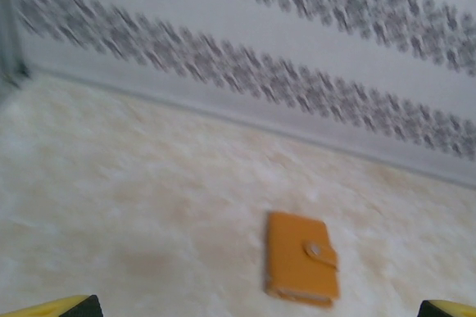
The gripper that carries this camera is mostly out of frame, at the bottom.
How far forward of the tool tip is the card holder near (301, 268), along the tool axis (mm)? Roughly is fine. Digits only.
205
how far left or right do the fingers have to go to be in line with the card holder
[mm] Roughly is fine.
right by 45
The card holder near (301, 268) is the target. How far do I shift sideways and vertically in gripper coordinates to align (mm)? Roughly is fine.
right by 45 and down by 147
